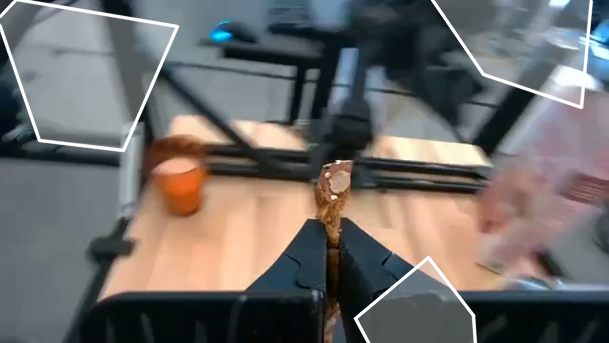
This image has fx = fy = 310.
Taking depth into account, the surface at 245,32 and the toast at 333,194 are 92cm apart.
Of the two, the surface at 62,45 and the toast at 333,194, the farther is the surface at 62,45.
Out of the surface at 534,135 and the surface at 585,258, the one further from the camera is the surface at 585,258.
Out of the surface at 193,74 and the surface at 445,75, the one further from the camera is the surface at 193,74.
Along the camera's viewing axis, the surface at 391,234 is 56cm out.
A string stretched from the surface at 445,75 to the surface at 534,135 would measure 35cm.
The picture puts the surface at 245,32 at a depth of 91cm.
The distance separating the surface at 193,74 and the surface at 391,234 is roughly 235cm.
